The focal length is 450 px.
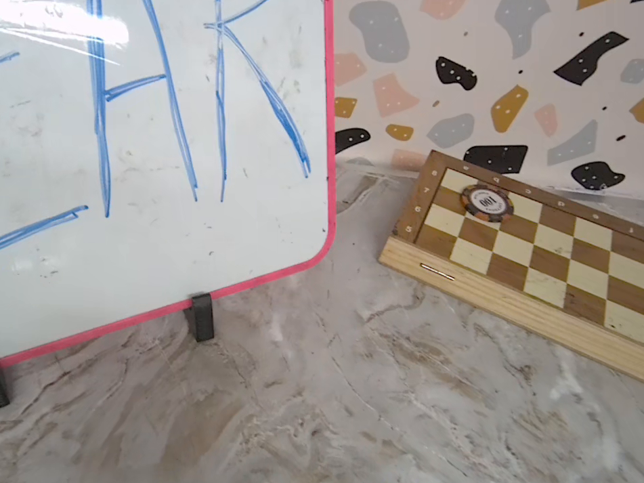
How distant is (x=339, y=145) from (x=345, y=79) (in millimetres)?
63

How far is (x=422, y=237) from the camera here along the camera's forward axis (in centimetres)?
36.7

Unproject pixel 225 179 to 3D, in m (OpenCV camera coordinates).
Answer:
(-0.061, -0.035, 0.281)

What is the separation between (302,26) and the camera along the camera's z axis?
281 mm

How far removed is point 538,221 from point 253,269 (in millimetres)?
227

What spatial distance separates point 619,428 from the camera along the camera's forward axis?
1.099 feet

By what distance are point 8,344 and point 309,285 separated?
21.2cm

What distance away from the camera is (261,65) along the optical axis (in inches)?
10.79

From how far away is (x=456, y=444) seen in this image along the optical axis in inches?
11.72

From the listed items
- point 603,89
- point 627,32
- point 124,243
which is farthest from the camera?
point 603,89

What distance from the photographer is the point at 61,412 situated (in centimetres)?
24.1

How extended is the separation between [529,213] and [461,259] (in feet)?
0.28

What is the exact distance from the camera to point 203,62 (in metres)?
0.26

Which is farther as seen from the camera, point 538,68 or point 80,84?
point 538,68

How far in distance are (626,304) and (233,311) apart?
26.3cm

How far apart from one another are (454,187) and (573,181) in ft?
0.59

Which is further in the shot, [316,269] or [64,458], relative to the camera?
[316,269]

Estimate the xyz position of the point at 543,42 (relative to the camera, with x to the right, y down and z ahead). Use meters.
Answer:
(0.166, -0.144, 0.440)

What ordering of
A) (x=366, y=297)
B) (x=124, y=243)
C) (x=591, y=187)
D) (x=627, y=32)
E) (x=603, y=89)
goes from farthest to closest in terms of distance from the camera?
(x=591, y=187) > (x=603, y=89) > (x=627, y=32) > (x=366, y=297) > (x=124, y=243)

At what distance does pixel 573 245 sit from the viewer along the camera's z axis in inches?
15.58

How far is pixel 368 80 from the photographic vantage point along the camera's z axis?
0.45 meters

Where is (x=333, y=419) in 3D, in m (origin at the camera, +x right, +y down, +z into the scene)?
(0.006, 0.105, 0.287)
